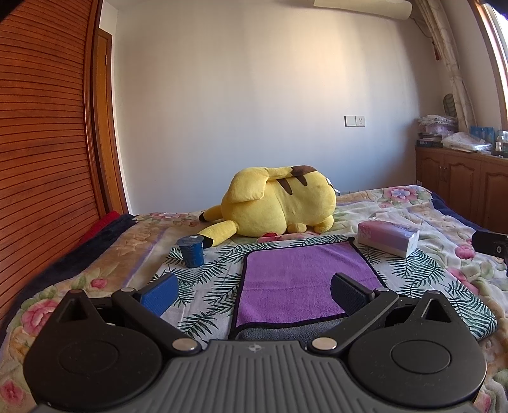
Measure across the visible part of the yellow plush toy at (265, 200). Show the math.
True size: about 21.3 cm
Edge pixels: (261, 167), (269, 232)
Size in pixels = sqrt((269 - 261)^2 + (232 - 167)^2) = 65 px
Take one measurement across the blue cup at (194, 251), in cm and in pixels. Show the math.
True size: about 5.3 cm
Edge pixels: (181, 251), (203, 251)
Size in pixels = 203 - 181 = 22 px
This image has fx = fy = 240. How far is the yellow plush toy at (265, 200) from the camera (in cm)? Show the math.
Distance = focal length * true size / size in pixels = 240 * 21.3 / 65 = 78.6 cm
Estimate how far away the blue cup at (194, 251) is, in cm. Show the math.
Distance = focal length * true size / size in pixels = 240 * 5.3 / 22 = 57.8 cm
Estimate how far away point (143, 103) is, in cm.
158.2
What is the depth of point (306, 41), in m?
1.413
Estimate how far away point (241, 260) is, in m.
0.586
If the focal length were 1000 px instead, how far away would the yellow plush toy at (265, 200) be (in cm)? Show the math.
Distance = focal length * true size / size in pixels = 1000 * 21.3 / 65 = 327.7 cm
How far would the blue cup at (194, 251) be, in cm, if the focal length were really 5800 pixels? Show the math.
Distance = focal length * true size / size in pixels = 5800 * 5.3 / 22 = 1397.3 cm
